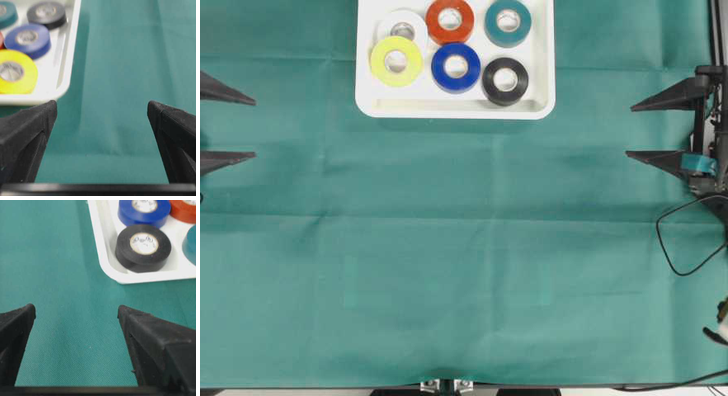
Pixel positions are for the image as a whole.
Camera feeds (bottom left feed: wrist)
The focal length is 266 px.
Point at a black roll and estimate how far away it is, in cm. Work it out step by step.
Position in the image: (143, 247)
Edges: (116, 248), (170, 248)
Apparent span = 170 - 116 = 54 px
True span ~ 6.9 cm
Distance from the camera = focal length * true span / apparent span = 266 * 6.9 / 54 = 34.0 cm
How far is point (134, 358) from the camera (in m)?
0.129
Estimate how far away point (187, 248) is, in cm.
35.0
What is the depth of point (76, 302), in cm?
31.9
